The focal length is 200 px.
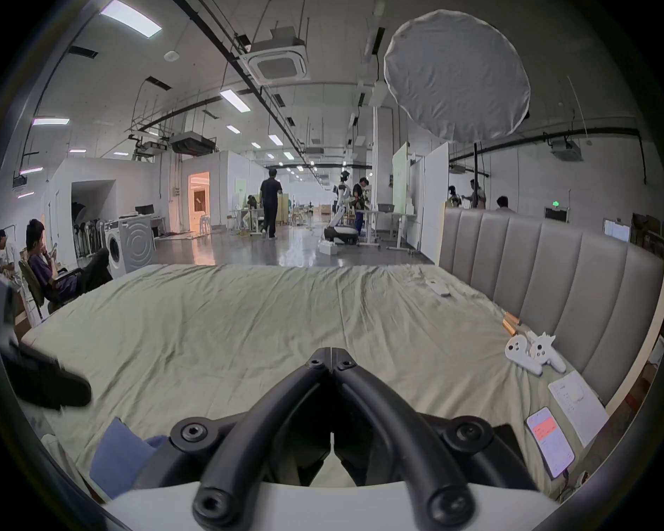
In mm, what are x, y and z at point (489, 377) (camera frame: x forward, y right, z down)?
(302, 346, 247)

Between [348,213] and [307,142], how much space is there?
4703mm

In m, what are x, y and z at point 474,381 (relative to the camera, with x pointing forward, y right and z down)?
(0.304, 0.302, 0.246)

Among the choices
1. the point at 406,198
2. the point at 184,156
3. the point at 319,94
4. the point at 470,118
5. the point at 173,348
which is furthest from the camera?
the point at 184,156

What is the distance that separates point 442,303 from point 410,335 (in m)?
0.256

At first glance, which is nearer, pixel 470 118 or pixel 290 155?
pixel 470 118

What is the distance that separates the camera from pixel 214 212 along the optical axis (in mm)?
6286

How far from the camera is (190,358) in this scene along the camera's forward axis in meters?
0.356

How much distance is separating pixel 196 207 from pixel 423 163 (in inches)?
299.72

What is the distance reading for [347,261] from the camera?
9.868 ft

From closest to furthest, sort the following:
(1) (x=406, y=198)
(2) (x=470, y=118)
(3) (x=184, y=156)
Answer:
(2) (x=470, y=118)
(1) (x=406, y=198)
(3) (x=184, y=156)

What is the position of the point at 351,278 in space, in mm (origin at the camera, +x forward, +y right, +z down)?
(893, 87, 60)

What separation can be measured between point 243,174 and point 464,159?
9470 millimetres

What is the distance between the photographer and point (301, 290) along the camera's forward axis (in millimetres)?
765

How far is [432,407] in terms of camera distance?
269 mm

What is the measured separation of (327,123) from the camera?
6.364m

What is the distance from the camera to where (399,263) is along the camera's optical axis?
9.765 ft

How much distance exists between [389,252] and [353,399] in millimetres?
3757

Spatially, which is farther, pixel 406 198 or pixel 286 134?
pixel 286 134

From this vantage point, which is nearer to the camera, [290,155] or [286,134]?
[286,134]

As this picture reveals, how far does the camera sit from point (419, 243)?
3472 millimetres

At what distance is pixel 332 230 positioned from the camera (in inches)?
160.18

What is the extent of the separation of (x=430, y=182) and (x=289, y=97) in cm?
574.7
